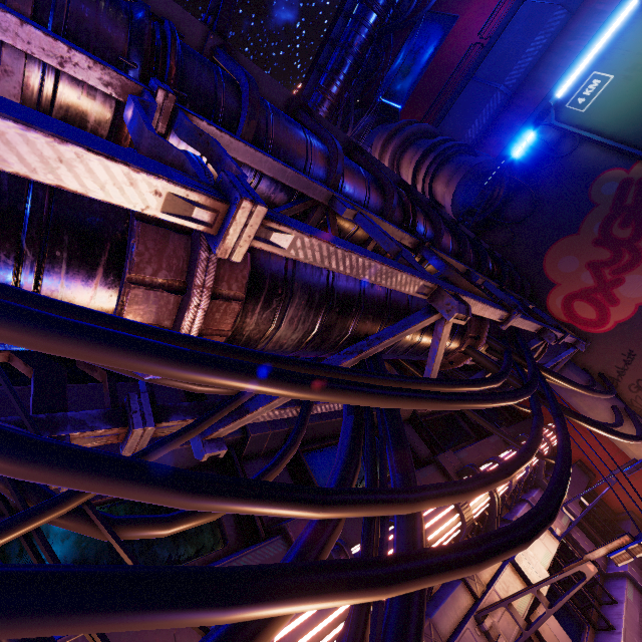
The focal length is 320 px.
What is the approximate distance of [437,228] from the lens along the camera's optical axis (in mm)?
7262

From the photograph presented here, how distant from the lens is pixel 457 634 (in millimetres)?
5156

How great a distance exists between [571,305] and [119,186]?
1653cm

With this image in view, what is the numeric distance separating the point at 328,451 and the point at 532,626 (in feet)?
14.3

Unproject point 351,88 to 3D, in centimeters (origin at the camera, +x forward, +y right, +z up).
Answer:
(3359, 320, 2430)

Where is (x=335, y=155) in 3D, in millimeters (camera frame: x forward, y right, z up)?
(4785, 217, 2460)

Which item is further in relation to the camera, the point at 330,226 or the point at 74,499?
the point at 330,226

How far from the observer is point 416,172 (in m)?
15.3

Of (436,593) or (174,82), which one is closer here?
(174,82)

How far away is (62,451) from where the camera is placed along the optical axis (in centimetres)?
106

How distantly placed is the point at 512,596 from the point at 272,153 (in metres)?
7.76

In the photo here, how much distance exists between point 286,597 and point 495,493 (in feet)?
28.4

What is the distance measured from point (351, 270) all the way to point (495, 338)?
14.8 feet

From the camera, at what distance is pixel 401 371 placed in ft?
19.7

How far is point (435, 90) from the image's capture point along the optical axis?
3075 centimetres

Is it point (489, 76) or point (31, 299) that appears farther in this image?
point (489, 76)

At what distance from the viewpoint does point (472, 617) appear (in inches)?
215

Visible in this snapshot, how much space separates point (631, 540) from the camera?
14.0 feet

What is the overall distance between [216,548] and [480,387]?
176 inches

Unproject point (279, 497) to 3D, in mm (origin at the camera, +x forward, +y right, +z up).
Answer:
(1364, -177, -748)

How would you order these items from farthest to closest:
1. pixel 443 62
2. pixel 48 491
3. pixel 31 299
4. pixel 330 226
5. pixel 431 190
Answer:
pixel 443 62 > pixel 431 190 > pixel 330 226 > pixel 48 491 > pixel 31 299

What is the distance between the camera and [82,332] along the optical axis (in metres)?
1.07

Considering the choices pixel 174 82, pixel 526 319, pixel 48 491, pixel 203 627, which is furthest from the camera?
pixel 526 319
